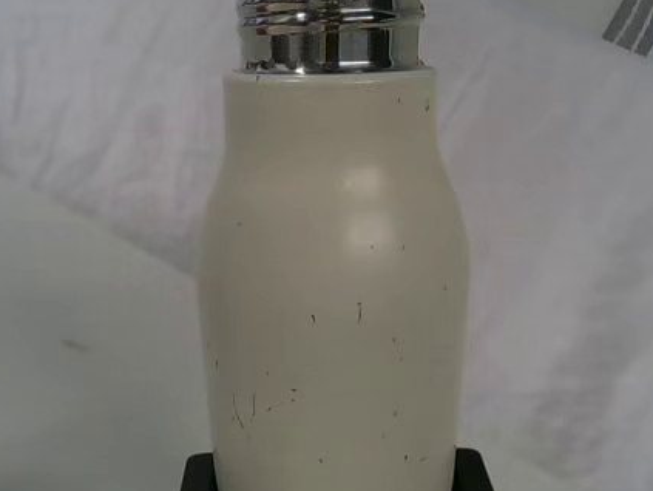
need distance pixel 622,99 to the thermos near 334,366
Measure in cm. 43.5 cm
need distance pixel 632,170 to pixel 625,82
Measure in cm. 6.7 cm
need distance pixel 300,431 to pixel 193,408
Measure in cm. 25.7 cm
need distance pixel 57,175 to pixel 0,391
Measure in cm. 35.7 cm
